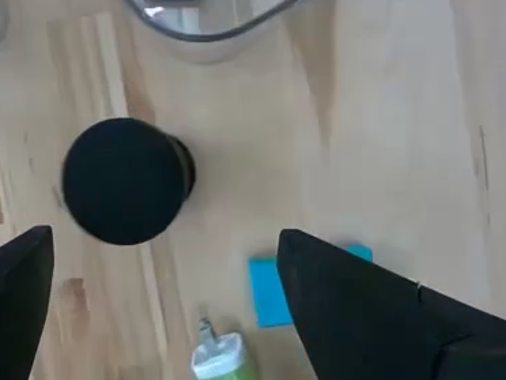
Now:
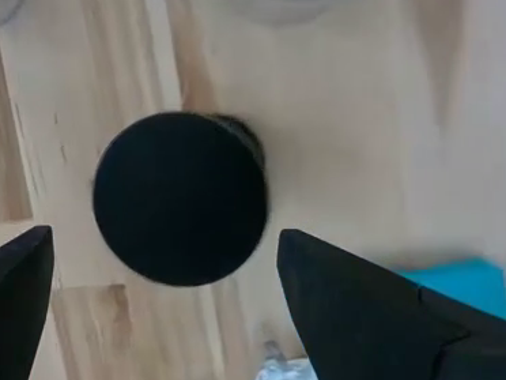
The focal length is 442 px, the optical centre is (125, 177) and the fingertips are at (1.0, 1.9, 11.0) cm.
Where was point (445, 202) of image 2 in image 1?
[331, 200]
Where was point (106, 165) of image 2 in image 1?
[71, 163]
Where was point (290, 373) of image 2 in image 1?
[220, 344]
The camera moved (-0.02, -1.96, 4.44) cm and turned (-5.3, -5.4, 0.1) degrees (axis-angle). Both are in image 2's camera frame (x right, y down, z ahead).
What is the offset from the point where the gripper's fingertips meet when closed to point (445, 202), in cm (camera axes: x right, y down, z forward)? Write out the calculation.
Match in image 1: (331, 200)
Lens distortion: small
Corrected for the turn = (331, 200) rotated by (5.3, 5.4, -0.1) degrees = (384, 159)
Shift in x = 384 - 445 = -61 px
Pixels from centre = 384 - 125 = 259 px
Depth = (focal length * move right - pixels from centre * move ahead) / shift = (442 * (-0.02) - 259 * 4.44) / (-61) = (-8.84 - 1149.96) / (-61) = -1158.8 / (-61) = 19.0 cm
Right of the camera: about 14.0 cm
Down from the camera: about 1.1 cm
Offset = (right, down, depth) - fingertips = (14.0, 1.1, 19.0) - (1.0, 1.9, 11.0) = (13.0, -0.8, 8.0) cm
Between the fingers? no
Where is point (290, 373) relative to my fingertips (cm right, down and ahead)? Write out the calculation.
Match in image 1: (220, 344)
Lens distortion: small
Corrected for the turn = (220, 344) rotated by (5.3, 5.4, -0.1) degrees = (261, 302)
Shift in y = 302 - 373 = -71 px
Pixels from centre = 302 - 177 = 125 px
Depth = (focal length * move down - pixels from centre * move ahead) / shift = (442 * (-1.96) - 125 * 4.44) / (-71) = (-866.32 - 555) / (-71) = -1421.32 / (-71) = 20.0 cm
Right of the camera = (x - centre x) * depth / focal length = (290 - 125) * 20.0 / 442 = 7.5 cm
Down from the camera = (y - centre y) * depth / focal length = (373 - 177) * 20.0 / 442 = 8.9 cm
Offset = (right, down, depth) - fingertips = (7.5, 8.9, 20.0) - (1.0, 1.9, 11.0) = (6.5, 7.0, 9.0) cm
Between the fingers? no
